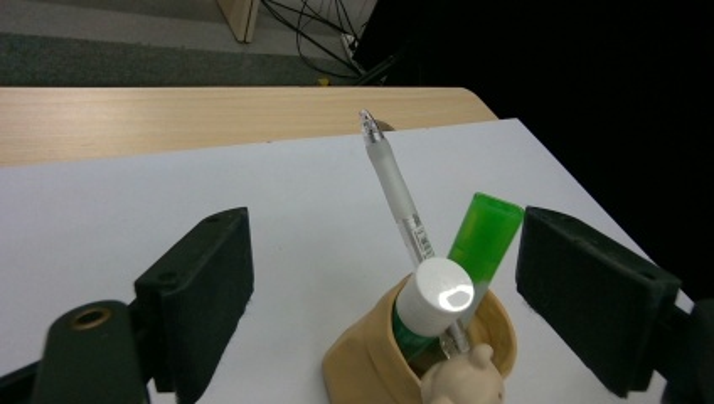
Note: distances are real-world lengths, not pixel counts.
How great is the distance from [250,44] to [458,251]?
172.4 centimetres

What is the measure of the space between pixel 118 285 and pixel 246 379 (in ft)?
0.29

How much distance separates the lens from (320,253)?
268 mm

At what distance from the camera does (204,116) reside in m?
0.33

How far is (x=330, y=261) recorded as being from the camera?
0.876 feet

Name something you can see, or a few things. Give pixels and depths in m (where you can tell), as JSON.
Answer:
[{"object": "clear pen", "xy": [396, 191]}, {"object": "white-capped tube", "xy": [436, 295], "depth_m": 0.147}, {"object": "green highlighter", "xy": [484, 234], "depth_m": 0.168}]

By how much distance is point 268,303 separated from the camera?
0.23 m

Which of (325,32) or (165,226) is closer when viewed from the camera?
(165,226)

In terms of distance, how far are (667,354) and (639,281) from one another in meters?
0.01

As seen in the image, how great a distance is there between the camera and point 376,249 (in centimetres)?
29.1

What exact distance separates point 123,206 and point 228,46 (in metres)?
1.55

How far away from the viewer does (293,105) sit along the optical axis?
0.39 m

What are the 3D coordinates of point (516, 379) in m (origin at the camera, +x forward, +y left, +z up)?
(0.266, -0.117, -0.130)

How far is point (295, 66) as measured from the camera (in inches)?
65.69

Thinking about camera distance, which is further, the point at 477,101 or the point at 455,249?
the point at 477,101

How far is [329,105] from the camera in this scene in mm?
419

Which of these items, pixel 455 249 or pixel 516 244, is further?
pixel 516 244

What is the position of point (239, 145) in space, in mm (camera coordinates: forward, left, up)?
(302, 97, 47)
